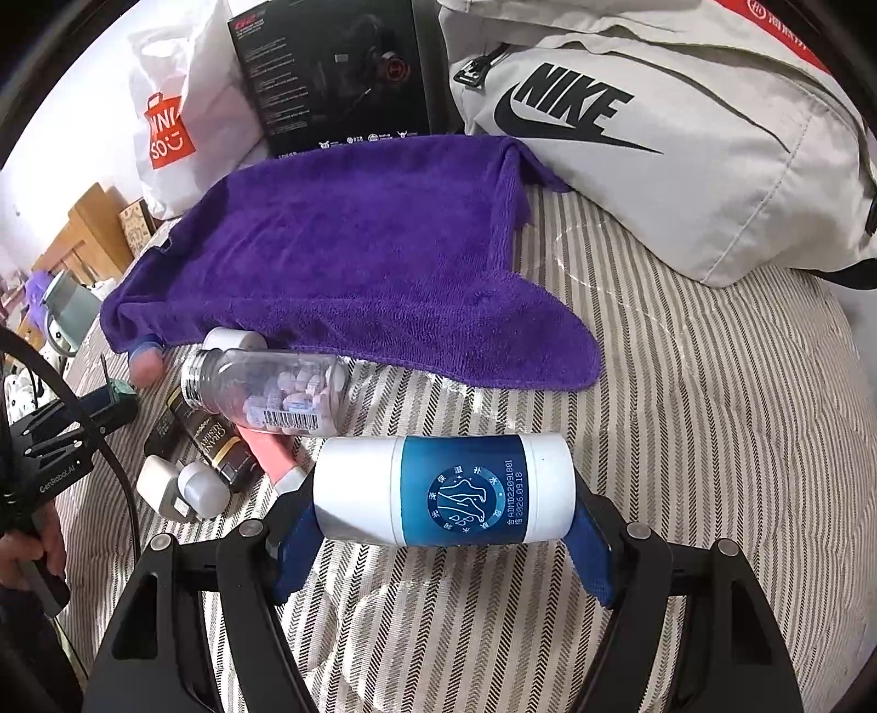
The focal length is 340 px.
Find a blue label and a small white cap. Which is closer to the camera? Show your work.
Blue label: at (464, 488), depth ~ 8.5 cm
Small white cap: at (202, 488), depth ~ 12.5 cm
Comparison: 8.5 < 12.5
Closer: blue label
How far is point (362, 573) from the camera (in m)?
0.119
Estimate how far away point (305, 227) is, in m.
0.240
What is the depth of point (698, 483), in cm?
12.0
